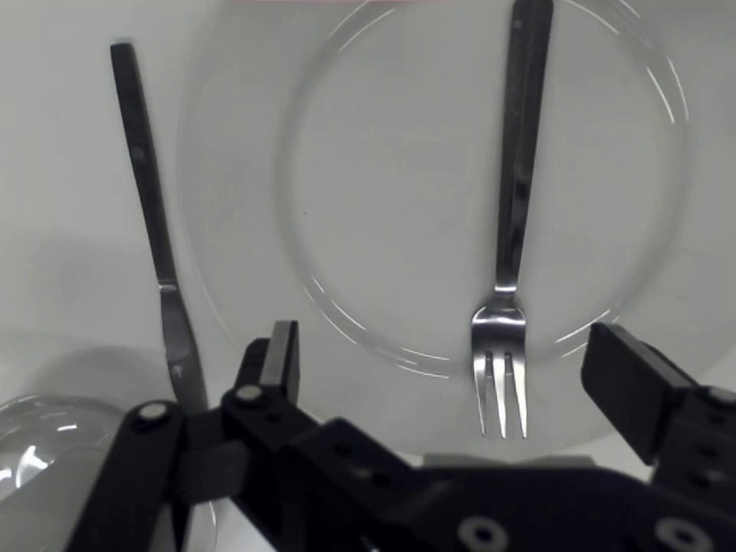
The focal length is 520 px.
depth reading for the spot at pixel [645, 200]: 23.7 centimeters.
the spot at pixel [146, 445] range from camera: 9.3 centimeters.
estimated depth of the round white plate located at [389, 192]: 24.2 centimeters.
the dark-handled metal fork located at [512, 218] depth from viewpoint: 24.3 centimeters.
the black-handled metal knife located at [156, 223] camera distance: 25.4 centimeters.
